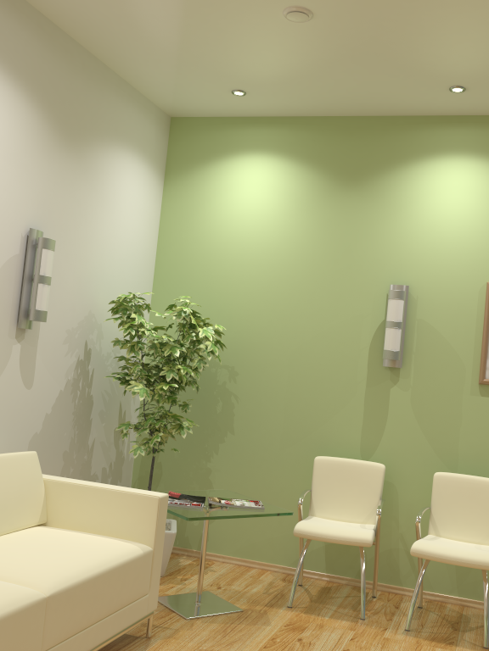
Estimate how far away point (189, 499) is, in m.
4.431
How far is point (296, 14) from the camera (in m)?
4.014
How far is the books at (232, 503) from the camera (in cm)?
453.7
